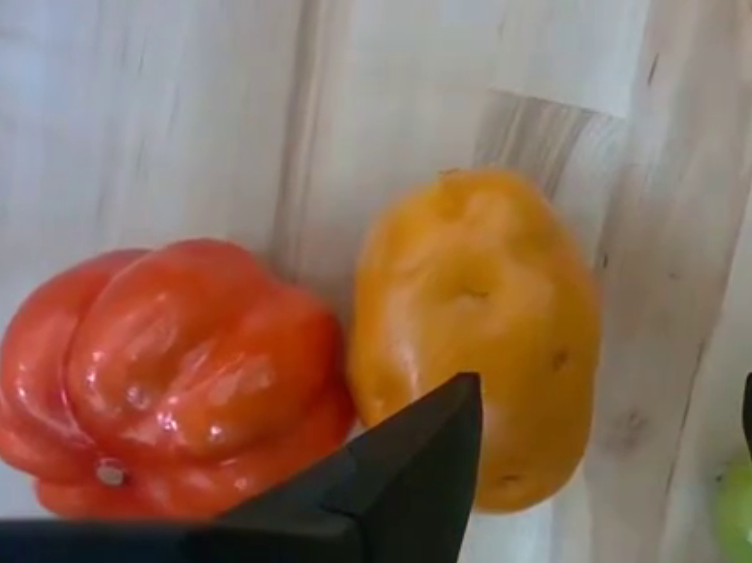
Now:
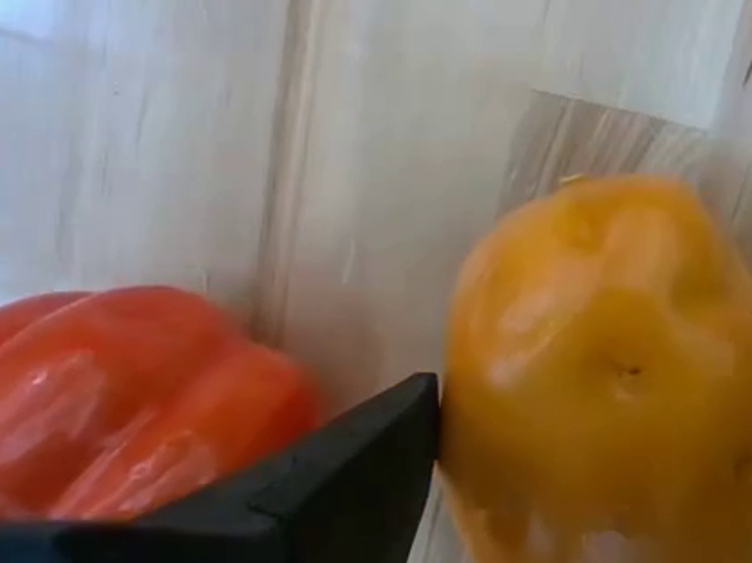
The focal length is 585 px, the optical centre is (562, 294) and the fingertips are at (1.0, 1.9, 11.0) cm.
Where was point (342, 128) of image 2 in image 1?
[344, 120]
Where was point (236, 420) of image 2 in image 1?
[276, 339]
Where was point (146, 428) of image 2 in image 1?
[215, 347]
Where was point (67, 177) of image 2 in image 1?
[109, 162]
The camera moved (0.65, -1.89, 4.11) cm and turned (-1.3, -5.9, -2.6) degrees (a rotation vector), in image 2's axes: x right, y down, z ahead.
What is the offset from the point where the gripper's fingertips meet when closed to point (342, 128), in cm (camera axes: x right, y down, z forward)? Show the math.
Same point in image 1: (344, 120)
Lens distortion: small
Corrected for the turn = (344, 120) rotated by (1.3, 5.9, 2.6) degrees = (417, 103)
Disparity in x = 417 - 342 = 75 px
Pixels from centre = 417 - 562 = -145 px
Depth = (focal length * move right - pixels from centre * move ahead) / disparity = (585 * 0.65 - (-145) * 4.11) / 75 = (380.25 - (-595.95)) / 75 = 976.2 / 75 = 13.0 cm
Right of the camera = (x - centre x) * depth / focal length = (342 - 562) * 13.0 / 585 = -4.9 cm
Down from the camera = (y - centre y) * depth / focal length = (128 - 294) * 13.0 / 585 = -3.7 cm
From the fingertips = (right, down, depth) - fingertips = (-4.9, -3.7, 13.0) - (1.0, 1.9, 11.0) = (-5.9, -5.6, 2.0) cm
Between the fingers? no
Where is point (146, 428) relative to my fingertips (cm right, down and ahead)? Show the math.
Same point in image 1: (215, 347)
Lens distortion: small
Corrected for the turn = (215, 347) rotated by (1.3, 5.9, 2.6) degrees = (291, 318)
Disparity in x = 291 - 146 = 145 px
Pixels from centre = 291 - 562 = -271 px
Depth = (focal length * move right - pixels from centre * move ahead) / disparity = (585 * 0.65 - (-271) * 4.11) / 145 = (380.25 - (-1113.81)) / 145 = 1494.06 / 145 = 10.3 cm
Right of the camera = (x - centre x) * depth / focal length = (146 - 562) * 10.3 / 585 = -7.3 cm
Down from the camera = (y - centre y) * depth / focal length = (428 - 294) * 10.3 / 585 = 2.4 cm
From the fingertips = (right, down, depth) - fingertips = (-7.3, 2.4, 10.3) - (1.0, 1.9, 11.0) = (-8.3, 0.5, -0.7) cm
Between the fingers? no
